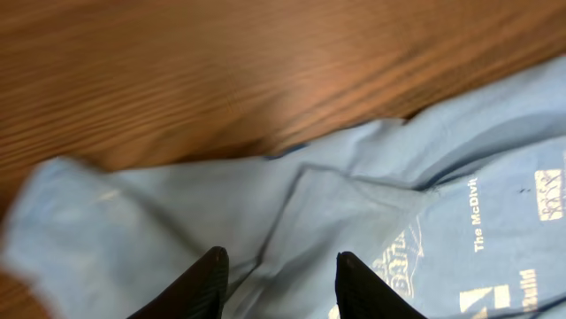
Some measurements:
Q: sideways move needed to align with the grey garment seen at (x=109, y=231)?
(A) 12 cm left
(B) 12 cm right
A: A
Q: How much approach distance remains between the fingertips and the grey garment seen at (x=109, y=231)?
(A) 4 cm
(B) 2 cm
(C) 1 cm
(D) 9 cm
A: D
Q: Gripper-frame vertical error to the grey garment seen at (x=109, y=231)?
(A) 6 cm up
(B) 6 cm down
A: B
